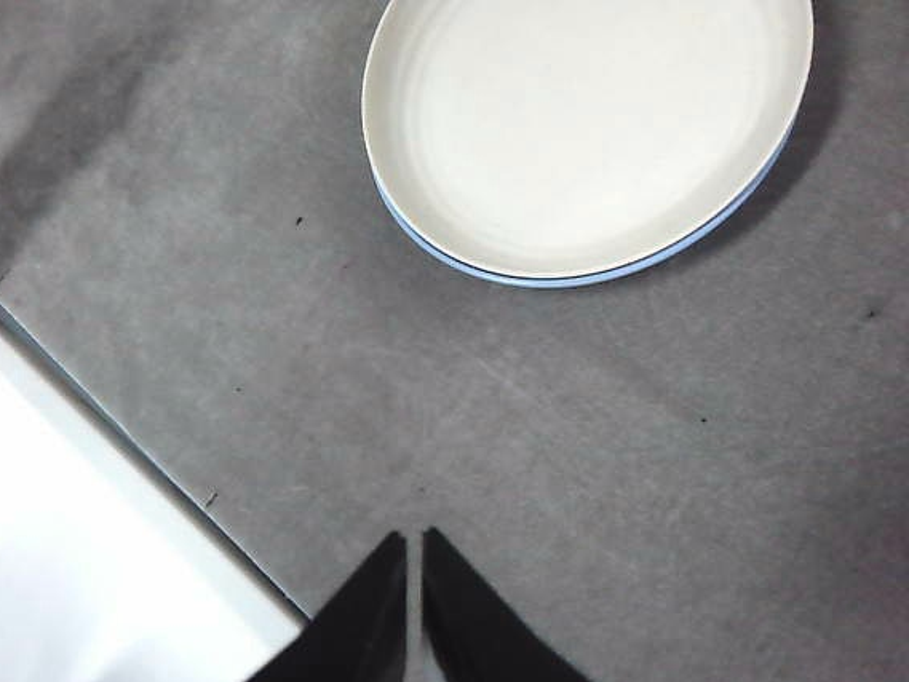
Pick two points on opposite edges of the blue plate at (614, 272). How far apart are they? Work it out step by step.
Physical size ≈ 19.0 cm
Edge pixels: (365, 144), (785, 144)
Size in pixels = 785 - 365 = 420 px
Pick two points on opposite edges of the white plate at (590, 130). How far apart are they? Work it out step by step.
Physical size ≈ 19.0 cm
Edge pixels: (365, 144), (785, 144)
Size in pixels = 785 - 365 = 420 px
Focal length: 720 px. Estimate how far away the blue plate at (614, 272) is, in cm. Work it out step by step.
Distance = focal length · physical size / size in pixels = 720 · 19.0 / 420 = 32.6 cm
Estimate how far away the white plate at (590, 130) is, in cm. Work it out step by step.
Distance = focal length · physical size / size in pixels = 720 · 19.0 / 420 = 32.6 cm
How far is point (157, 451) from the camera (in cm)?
39.2
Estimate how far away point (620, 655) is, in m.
0.293
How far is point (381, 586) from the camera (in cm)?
9.9
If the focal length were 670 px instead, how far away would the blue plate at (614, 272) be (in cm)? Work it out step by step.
Distance = focal length · physical size / size in pixels = 670 · 19.0 / 420 = 30.3 cm
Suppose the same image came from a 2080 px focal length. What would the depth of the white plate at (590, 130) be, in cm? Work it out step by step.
Distance = focal length · physical size / size in pixels = 2080 · 19.0 / 420 = 94.1 cm
